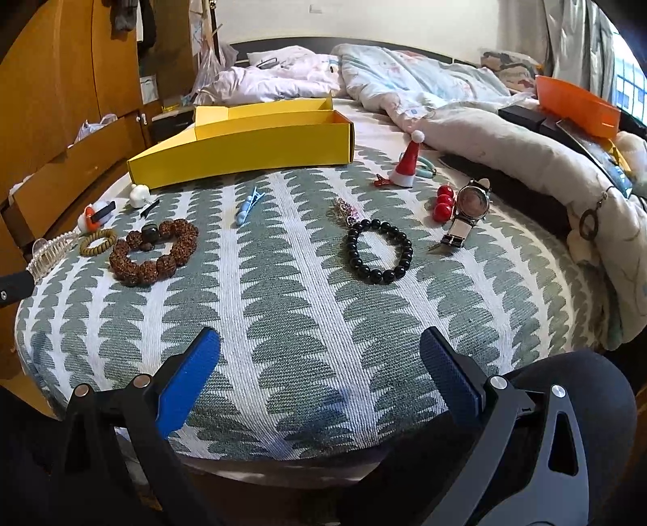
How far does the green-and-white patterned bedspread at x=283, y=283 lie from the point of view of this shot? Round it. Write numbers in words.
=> Eighteen centimetres.
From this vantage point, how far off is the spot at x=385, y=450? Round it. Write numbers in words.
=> Thirteen centimetres.
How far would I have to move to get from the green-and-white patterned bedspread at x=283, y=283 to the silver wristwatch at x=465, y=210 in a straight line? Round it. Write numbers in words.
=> Twenty centimetres.
